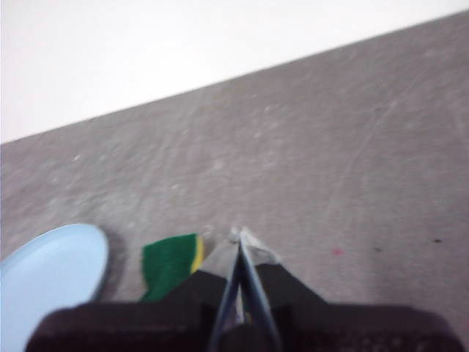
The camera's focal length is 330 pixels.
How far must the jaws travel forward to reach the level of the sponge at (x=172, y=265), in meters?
About 0.195 meters

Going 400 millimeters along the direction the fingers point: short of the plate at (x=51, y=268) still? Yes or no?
No

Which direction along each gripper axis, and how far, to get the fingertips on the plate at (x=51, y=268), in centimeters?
Left 25.4 centimeters, down 20.6 centimeters and forward 26.8 centimeters

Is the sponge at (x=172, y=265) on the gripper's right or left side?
Left

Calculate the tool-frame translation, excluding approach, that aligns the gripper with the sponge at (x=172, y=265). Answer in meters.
Left 0.074 meters and down 0.149 meters

